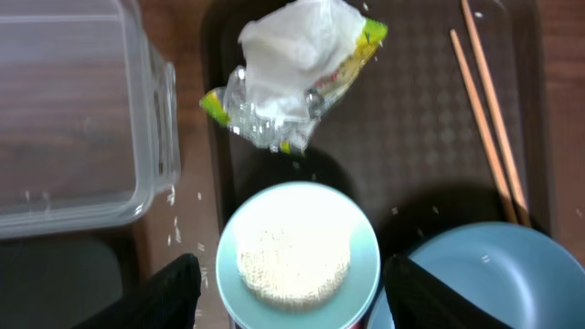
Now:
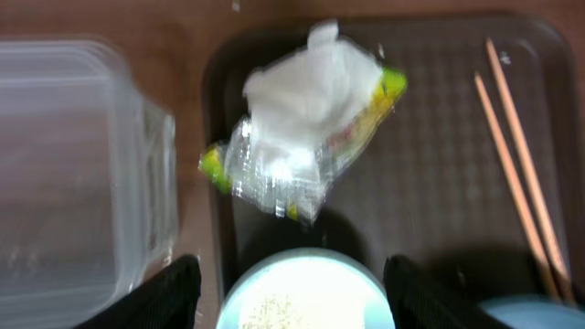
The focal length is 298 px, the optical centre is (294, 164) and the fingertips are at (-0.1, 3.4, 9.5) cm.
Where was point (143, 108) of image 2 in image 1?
[149, 49]
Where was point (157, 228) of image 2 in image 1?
[164, 157]
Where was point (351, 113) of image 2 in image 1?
[337, 59]
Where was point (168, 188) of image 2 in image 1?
[171, 126]
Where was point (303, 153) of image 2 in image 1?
[294, 95]
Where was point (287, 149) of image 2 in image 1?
[279, 90]
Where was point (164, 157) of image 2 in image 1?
[167, 98]
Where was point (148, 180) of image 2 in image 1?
[155, 111]
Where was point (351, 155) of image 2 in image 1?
[337, 94]
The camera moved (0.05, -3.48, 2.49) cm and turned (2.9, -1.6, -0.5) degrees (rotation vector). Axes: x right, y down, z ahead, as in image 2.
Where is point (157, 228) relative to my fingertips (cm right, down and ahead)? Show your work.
In image 1: (164, 157)
Lens distortion: small
Without the rotation = (164, 157) rotated by (-2.9, 1.6, 0.5) degrees = (174, 171)
Disparity in y = 171 - 228 = -57 px
Pixels from centre = 171 - 164 = 7 px
Depth = (focal length · move down - pixels from centre · move ahead) / disparity = (298 · (-3.48) - 7 · 2.49) / (-57) = (-1037.04 - 17.43) / (-57) = -1054.47 / (-57) = 18.5 cm
Right of the camera = (x - centre x) · depth / focal length = (157 - 294) · 18.5 / 298 = -8.5 cm
Down from the camera = (y - centre y) · depth / focal length = (228 - 164) · 18.5 / 298 = 4.0 cm
From the fingertips = (right, down, depth) - fingertips = (-8.5, 4.0, 18.5) - (-0.1, 3.4, 9.5) = (-8.4, 0.6, 9.0) cm
Between the fingers? no
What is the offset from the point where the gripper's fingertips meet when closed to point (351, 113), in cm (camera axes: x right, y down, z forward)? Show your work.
In image 1: (337, 59)
Lens distortion: small
Without the rotation = (337, 59) rotated by (-2.9, 1.6, 0.5) degrees = (346, 76)
Disparity in y = 76 - 113 = -37 px
Pixels from centre = 76 - 164 = -88 px
Depth = (focal length · move down - pixels from centre · move ahead) / disparity = (298 · (-3.48) - (-88) · 2.49) / (-37) = (-1037.04 - (-219.12)) / (-37) = -817.92 / (-37) = 22.1 cm
Right of the camera = (x - centre x) · depth / focal length = (351 - 294) · 22.1 / 298 = 4.2 cm
Down from the camera = (y - centre y) · depth / focal length = (113 - 164) · 22.1 / 298 = -3.8 cm
From the fingertips = (right, down, depth) - fingertips = (4.2, -3.8, 22.1) - (-0.1, 3.4, 9.5) = (4.3, -7.2, 12.6) cm
Between the fingers? no
